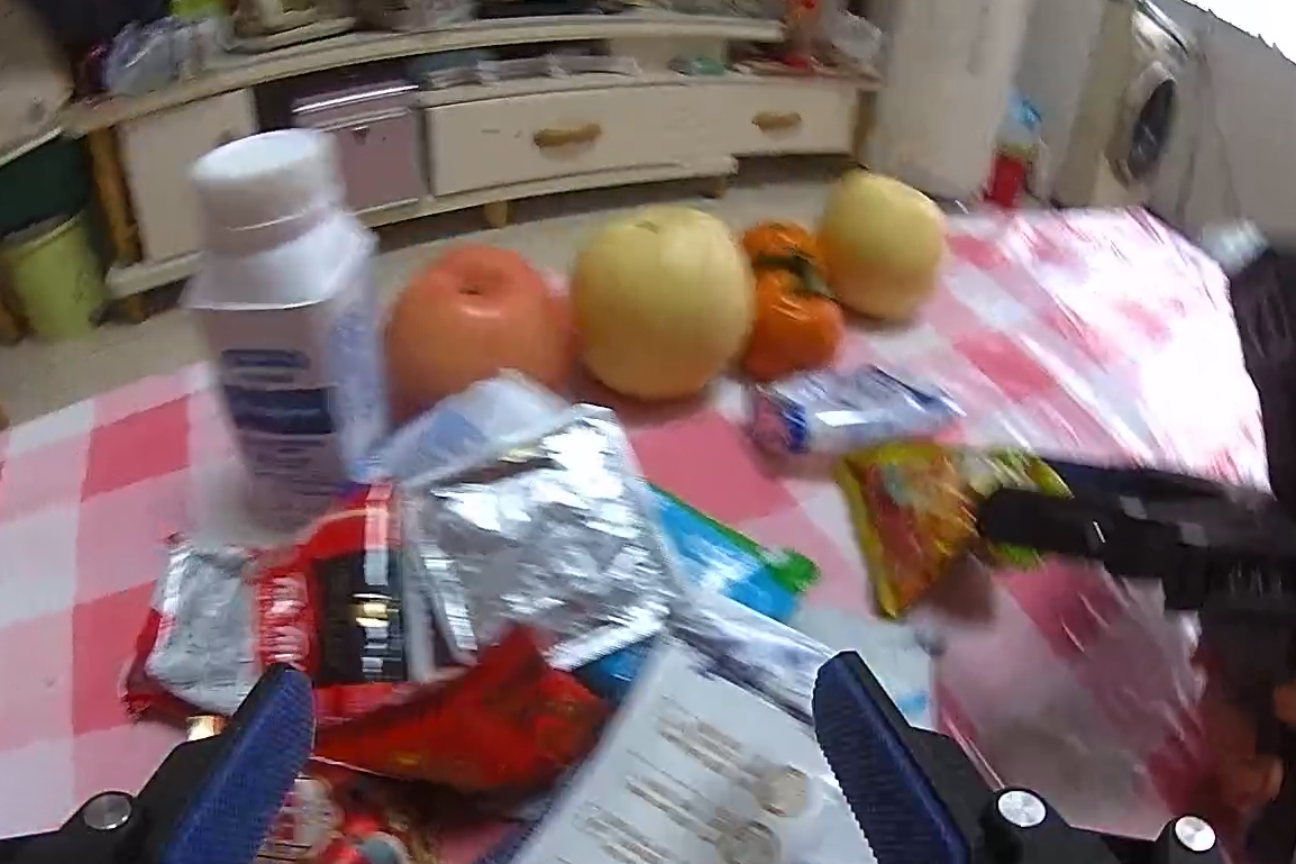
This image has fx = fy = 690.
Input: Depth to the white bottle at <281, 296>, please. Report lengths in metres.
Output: The white bottle at <281, 296> is at a depth of 0.171 m.
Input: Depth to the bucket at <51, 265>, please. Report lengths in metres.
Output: The bucket at <51, 265> is at a depth of 0.999 m.
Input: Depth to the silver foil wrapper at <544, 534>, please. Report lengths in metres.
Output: The silver foil wrapper at <544, 534> is at a depth of 0.180 m.
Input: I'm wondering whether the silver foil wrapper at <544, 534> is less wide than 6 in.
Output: Yep.
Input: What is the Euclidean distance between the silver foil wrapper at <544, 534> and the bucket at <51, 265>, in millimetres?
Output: Taking depth into account, the silver foil wrapper at <544, 534> and the bucket at <51, 265> are 1333 mm apart.
